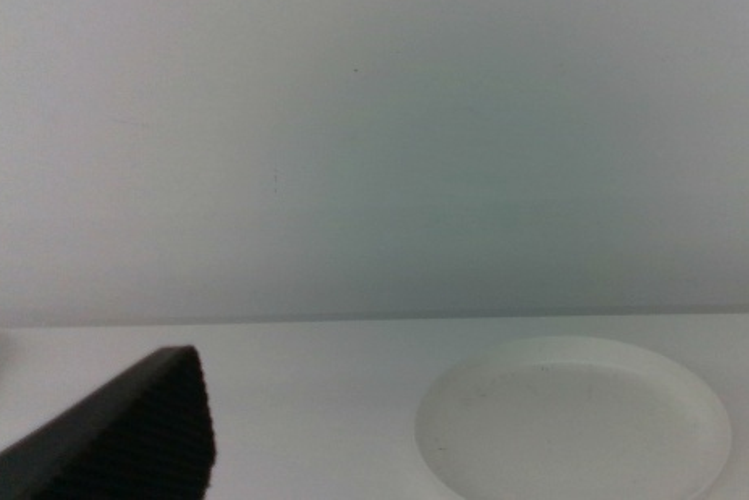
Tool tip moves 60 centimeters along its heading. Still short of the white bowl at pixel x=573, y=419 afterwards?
no
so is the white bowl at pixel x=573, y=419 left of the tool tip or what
no
